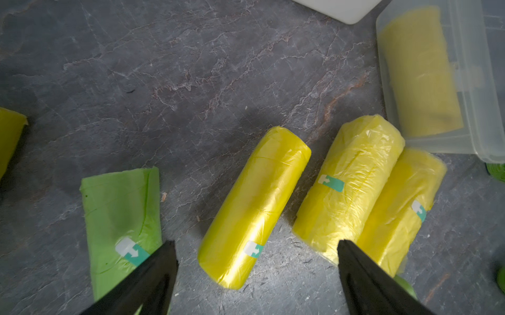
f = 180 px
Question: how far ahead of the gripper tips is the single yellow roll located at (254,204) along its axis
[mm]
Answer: Around 52 millimeters

